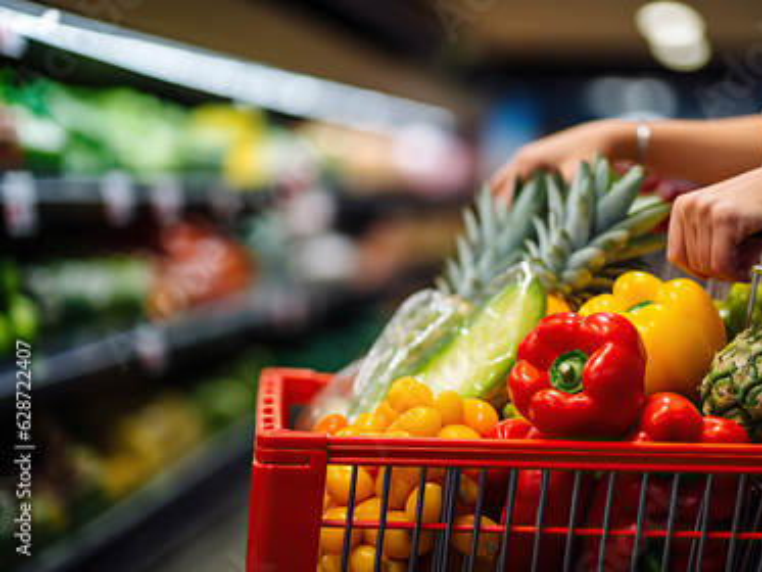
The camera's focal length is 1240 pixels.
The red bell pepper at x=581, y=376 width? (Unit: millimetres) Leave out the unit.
92
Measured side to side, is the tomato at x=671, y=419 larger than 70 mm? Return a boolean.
False
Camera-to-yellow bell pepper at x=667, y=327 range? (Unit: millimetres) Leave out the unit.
936
